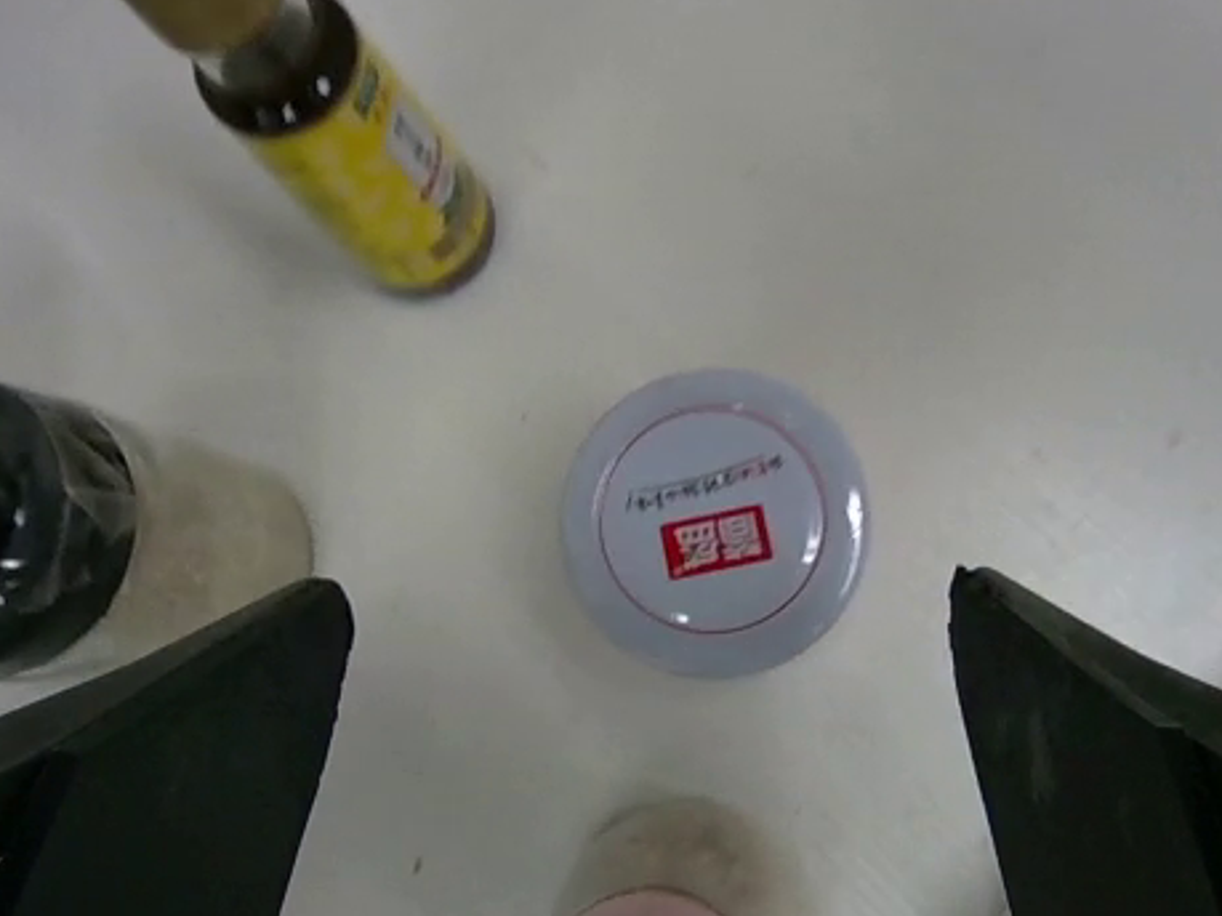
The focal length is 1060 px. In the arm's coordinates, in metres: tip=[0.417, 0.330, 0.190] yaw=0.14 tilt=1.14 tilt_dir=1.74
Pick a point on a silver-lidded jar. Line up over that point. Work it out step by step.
Silver-lidded jar: at (712, 517)
Going straight down, the gripper lands at: (678, 637)
Error right in the picture ≈ 0.007 m
Error up in the picture ≈ 0.022 m
Picture right, in the arm's axes = (cos(yaw), sin(yaw)) = (cos(0.14), sin(0.14)) = (0.990, 0.140)
Picture up, in the arm's axes = (-sin(yaw), cos(yaw)) = (-0.140, 0.990)
Move = error right × picture right + error up × picture up = 0.007 × (0.990, 0.140) + 0.022 × (-0.140, 0.990) = (0.004, 0.023) m
New position = tip + move = (0.417, 0.330) + (0.004, 0.023) = (0.421, 0.353) m
Distance to move = √(0.004² + 0.023²) = 0.023 m
Lined up before moving (within 0.02 m)? 0.023 ≥ 0.02, so no
